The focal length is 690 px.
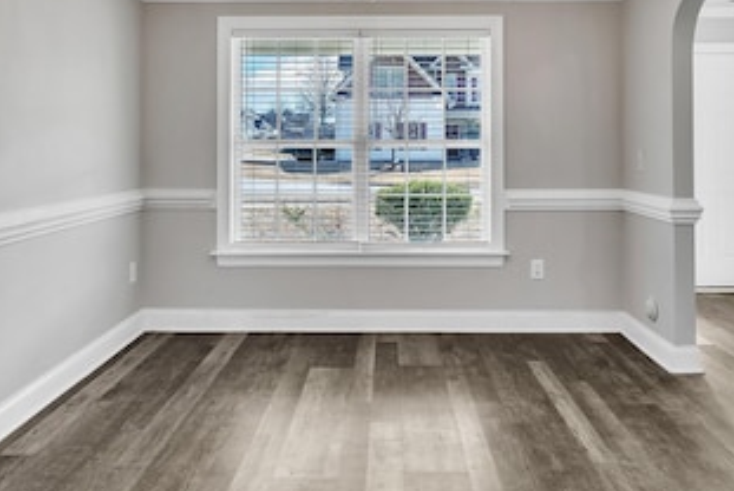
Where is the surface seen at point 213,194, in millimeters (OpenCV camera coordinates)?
(-1053, -370, 4806)

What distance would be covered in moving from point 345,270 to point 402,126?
108cm

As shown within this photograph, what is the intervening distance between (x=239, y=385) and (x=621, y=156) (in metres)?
2.90

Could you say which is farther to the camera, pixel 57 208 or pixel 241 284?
pixel 241 284

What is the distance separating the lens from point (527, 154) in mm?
4715

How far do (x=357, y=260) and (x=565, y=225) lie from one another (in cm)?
146

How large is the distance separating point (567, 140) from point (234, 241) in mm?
2413

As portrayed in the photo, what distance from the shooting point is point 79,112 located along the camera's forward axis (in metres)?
3.81

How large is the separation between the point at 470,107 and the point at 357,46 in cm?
90

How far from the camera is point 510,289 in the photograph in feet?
15.9

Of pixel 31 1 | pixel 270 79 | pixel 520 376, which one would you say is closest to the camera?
pixel 31 1

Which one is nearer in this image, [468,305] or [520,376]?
[520,376]

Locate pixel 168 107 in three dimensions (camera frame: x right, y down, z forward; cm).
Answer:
(-137, -97, 473)

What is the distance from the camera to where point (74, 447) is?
10.4 ft

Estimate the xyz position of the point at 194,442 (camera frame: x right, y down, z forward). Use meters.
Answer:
(-0.75, 0.83, 3.20)

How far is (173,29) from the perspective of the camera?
4.65 m

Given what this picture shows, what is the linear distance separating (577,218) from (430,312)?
120 centimetres

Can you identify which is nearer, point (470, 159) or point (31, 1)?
point (31, 1)

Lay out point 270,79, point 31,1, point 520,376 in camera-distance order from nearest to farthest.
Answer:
1. point 31,1
2. point 520,376
3. point 270,79

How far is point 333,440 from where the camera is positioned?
3.21 metres

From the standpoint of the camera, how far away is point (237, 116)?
15.6 ft

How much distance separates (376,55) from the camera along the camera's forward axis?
4.69 meters

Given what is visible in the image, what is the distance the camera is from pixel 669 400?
3.64 m
